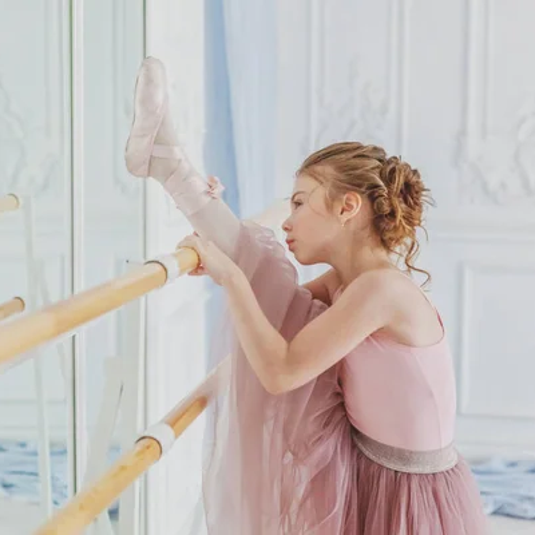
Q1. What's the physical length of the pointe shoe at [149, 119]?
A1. 0.21 meters

